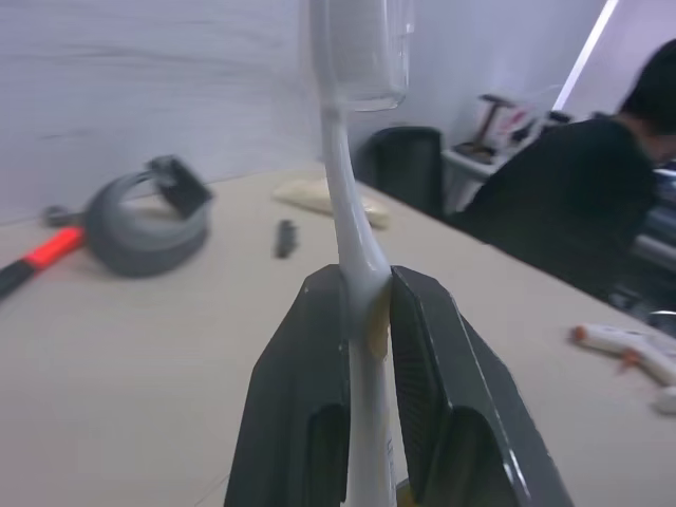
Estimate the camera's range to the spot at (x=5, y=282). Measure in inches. 16 inches.
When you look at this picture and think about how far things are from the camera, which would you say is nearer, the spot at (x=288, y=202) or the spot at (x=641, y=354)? The spot at (x=641, y=354).
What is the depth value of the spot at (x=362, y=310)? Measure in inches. 4 inches.
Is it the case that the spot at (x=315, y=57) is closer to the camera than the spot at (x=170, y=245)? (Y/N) Y.
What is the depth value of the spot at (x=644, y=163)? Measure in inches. 34 inches.
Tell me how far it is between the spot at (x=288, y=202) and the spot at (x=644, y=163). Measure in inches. 29 inches.
